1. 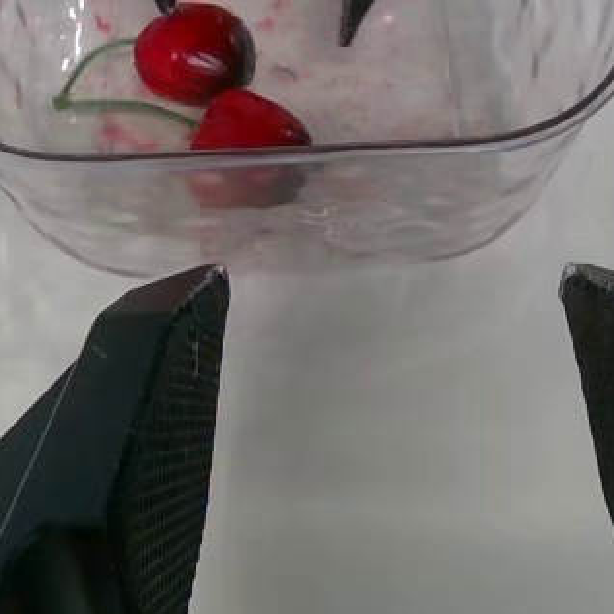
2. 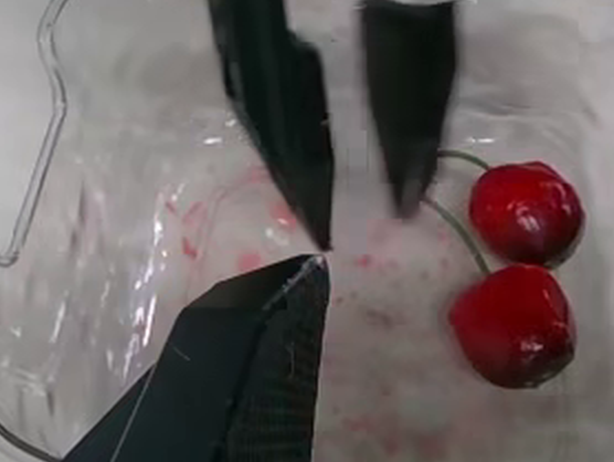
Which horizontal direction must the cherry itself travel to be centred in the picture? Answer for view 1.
right

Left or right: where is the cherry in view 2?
right

